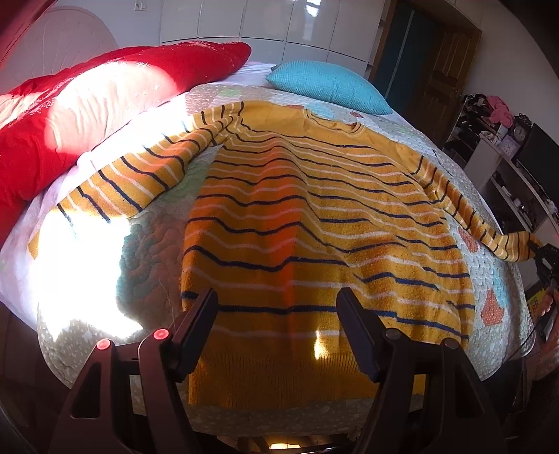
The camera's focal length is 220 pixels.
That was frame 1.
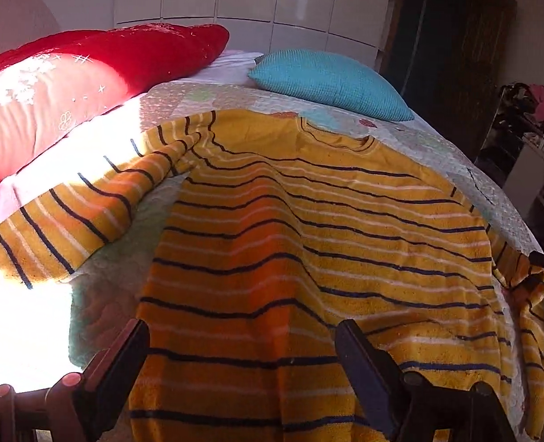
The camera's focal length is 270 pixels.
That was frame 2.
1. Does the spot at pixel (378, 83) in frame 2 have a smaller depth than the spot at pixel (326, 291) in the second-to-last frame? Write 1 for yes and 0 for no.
0
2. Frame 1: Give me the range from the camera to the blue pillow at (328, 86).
0.549 meters
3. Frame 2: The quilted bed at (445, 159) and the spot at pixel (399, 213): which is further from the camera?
The quilted bed at (445, 159)
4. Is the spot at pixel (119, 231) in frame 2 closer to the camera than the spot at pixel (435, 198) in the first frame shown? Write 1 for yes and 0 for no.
1
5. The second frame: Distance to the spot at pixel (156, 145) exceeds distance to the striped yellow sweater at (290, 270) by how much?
0.132 meters
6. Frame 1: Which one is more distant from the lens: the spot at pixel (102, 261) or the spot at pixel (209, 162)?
The spot at pixel (209, 162)
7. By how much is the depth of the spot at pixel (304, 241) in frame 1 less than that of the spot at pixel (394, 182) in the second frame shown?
0.189 meters
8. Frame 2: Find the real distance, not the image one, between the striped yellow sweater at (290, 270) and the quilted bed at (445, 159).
0.547 meters
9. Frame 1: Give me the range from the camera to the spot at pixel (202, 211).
0.210 meters
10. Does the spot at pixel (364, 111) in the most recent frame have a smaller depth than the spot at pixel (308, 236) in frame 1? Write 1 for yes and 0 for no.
0
